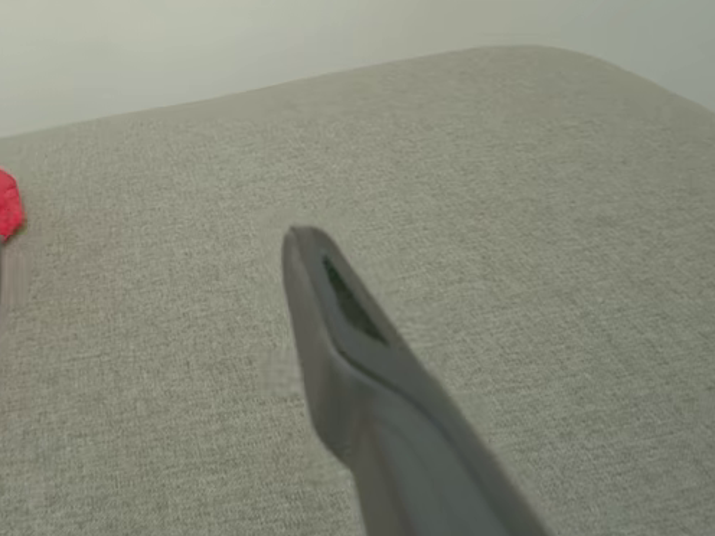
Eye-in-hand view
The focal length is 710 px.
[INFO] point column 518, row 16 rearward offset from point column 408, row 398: 61.0cm.
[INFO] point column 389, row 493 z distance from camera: 7.5cm.
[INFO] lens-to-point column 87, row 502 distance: 20.3cm.
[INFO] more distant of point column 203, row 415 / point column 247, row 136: Point column 247, row 136.
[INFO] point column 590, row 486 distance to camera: 22.3cm.
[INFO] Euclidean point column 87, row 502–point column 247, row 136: 24.4cm.
